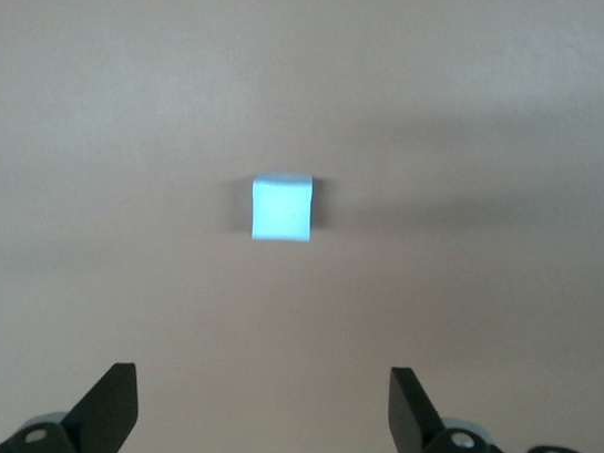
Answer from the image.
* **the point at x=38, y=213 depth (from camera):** 0.503 meters
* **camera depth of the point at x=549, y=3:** 0.447 meters
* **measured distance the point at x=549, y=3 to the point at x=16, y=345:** 0.743 meters
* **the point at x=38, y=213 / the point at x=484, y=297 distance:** 0.550 meters
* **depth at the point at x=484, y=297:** 0.528 meters
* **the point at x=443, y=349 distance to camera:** 0.546 meters
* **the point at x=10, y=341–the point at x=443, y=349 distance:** 0.560 meters
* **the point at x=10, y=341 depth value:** 0.545 meters
